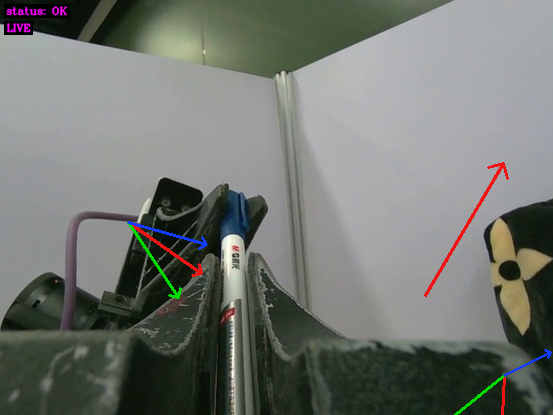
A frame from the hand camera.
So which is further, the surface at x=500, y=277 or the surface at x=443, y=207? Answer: The surface at x=443, y=207 is the farther one.
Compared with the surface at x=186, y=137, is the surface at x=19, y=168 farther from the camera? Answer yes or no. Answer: No.
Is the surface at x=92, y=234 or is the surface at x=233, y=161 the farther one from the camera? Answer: The surface at x=233, y=161 lies farther out.
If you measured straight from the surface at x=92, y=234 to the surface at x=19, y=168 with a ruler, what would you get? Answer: About 171 mm apart.
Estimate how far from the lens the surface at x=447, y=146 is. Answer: 737 mm from the camera.
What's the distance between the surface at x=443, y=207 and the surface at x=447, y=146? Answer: About 117 mm, straight-line.
